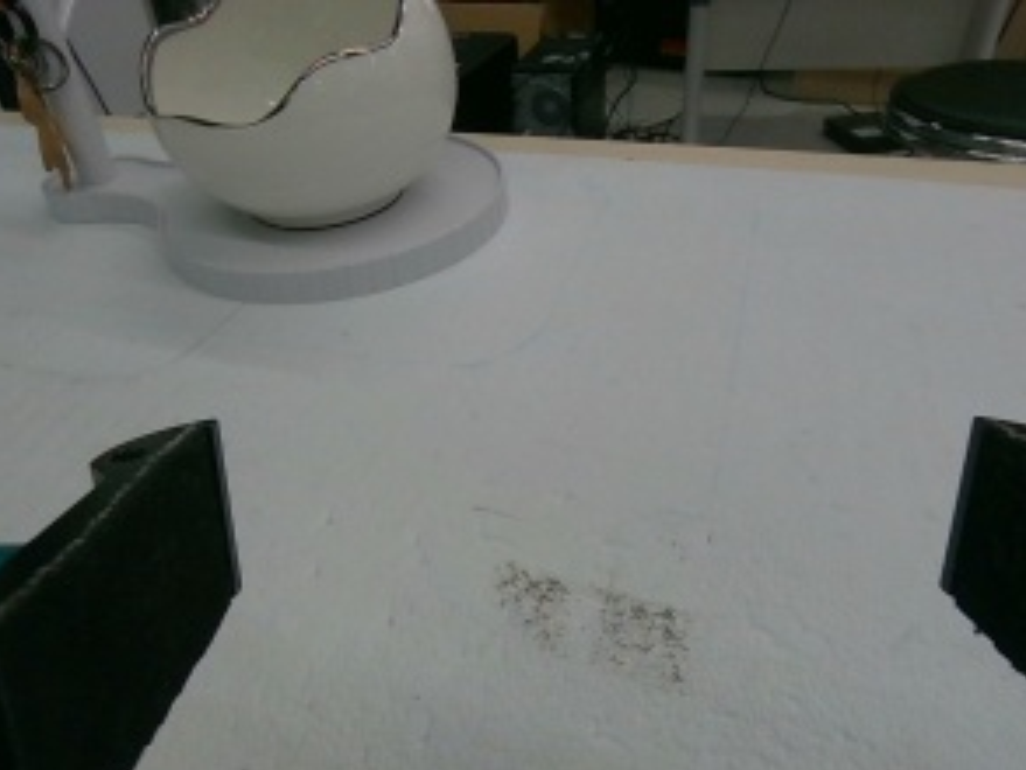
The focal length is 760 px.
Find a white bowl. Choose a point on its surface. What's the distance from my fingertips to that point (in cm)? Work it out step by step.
Where the fingertips would meet: pixel (567, 463), depth ≈ 11.2 cm
White bowl: pixel (299, 89), depth ≈ 27.9 cm
Forward = object depth − fingertip depth = 27.9 − 11.2 = 16.7 cm
Right of the fingertips ≈ -8.5 cm
Down from the fingertips ≈ -12.8 cm
Straight-line distance = √(forward² + right² + down²) = √(16.7² + (-8.5)² + (-12.8)²) = 22.7 cm
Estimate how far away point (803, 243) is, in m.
0.332
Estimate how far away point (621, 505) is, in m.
0.220
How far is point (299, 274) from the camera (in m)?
0.313
